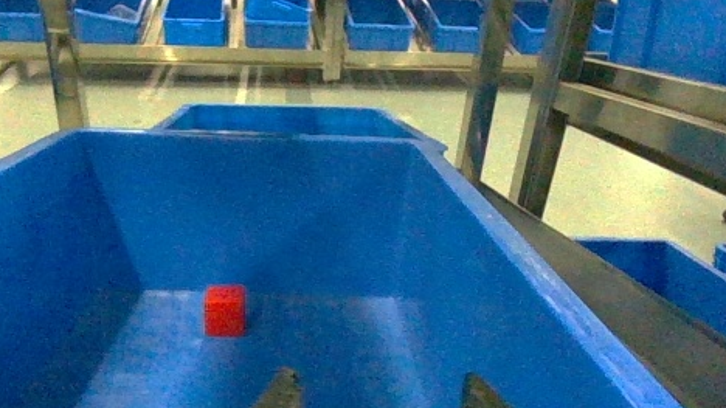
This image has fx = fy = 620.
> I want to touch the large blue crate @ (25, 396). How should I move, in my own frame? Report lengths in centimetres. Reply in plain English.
To get to the large blue crate @ (25, 396): 23.4 cm left, 26.0 cm down and 27.0 cm forward.
